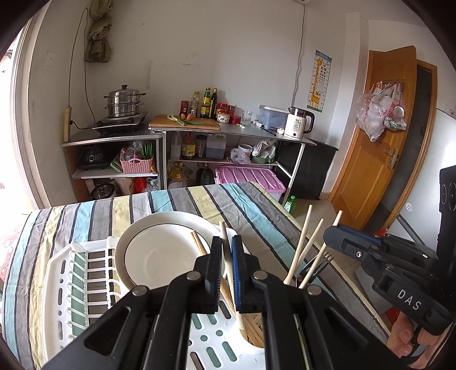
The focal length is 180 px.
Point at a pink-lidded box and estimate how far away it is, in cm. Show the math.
Pixel: (225, 174)
Opposite edges: (215, 168), (285, 188)
Apparent span = sqrt((285 - 215)^2 + (188 - 168)^2) = 73 px
Actual span ≈ 59.6 cm
Distance from the camera = focal length * actual span / apparent span = 180 * 59.6 / 73 = 147.0 cm
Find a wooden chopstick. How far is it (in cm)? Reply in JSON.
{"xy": [296, 258], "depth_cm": 17.1}
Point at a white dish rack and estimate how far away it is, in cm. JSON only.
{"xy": [84, 273], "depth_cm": 20.5}
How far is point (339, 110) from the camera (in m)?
1.46
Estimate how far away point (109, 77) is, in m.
0.93
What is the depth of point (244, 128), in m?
1.17
